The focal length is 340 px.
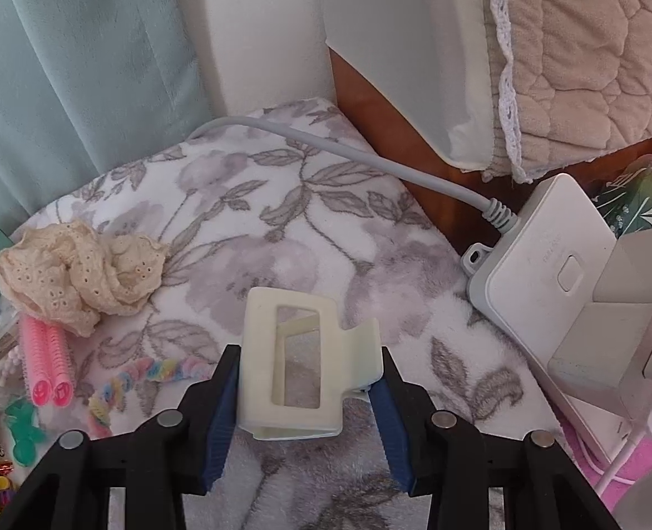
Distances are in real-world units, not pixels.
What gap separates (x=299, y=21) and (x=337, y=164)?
151mm

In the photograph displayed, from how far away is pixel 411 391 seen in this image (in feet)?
0.298

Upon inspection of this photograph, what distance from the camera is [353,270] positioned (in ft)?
0.582

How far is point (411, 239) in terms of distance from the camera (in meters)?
0.184

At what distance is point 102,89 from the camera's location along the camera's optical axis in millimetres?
210

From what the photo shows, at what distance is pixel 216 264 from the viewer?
193 millimetres

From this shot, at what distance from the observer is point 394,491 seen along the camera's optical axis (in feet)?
0.368

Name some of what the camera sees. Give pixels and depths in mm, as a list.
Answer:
- cream hair clip [297,362]: 112 mm
- floral blanket [241,206]: 219 mm

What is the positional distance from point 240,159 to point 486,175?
17.9 cm

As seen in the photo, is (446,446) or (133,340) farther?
(133,340)

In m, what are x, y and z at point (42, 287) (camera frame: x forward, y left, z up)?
(0.126, 0.139, -0.011)

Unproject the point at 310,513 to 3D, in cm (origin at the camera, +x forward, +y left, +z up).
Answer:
(11.1, 0.4, -9.9)

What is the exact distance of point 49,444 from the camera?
132 mm

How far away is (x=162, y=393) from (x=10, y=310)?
199 millimetres

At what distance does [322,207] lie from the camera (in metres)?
0.207

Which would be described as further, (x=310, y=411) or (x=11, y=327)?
(x=11, y=327)

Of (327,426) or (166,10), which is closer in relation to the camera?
(327,426)

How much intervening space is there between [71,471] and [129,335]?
13.9 centimetres
